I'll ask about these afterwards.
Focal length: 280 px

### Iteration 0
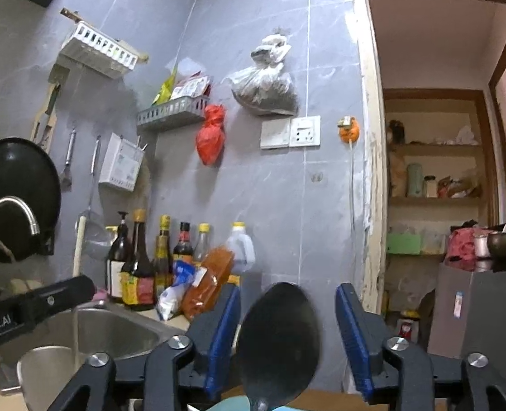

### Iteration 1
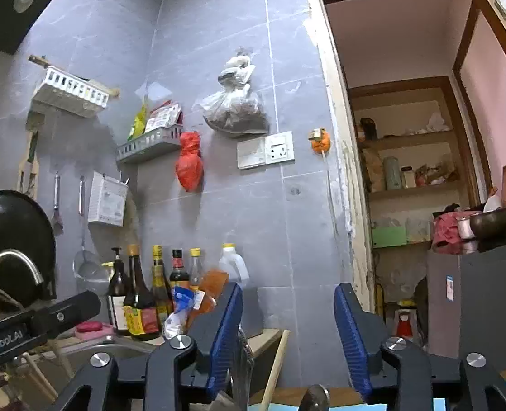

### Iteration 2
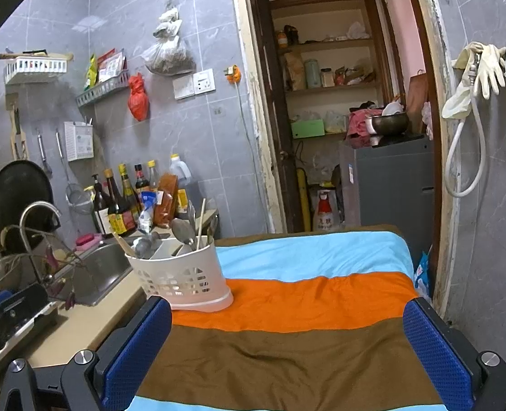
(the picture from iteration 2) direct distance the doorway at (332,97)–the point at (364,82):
29.8 centimetres
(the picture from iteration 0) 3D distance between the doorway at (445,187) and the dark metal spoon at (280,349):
202.3 centimetres
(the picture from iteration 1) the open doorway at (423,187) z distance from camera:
169.9 centimetres
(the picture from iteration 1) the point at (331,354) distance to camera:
65.2 centimetres
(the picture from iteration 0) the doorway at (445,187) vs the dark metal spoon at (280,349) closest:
The dark metal spoon
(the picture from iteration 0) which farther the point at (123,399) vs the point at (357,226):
The point at (357,226)
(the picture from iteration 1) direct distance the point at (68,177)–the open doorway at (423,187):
202.4 centimetres
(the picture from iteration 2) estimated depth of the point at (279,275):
56.2 centimetres
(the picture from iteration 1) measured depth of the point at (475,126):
136.8 centimetres
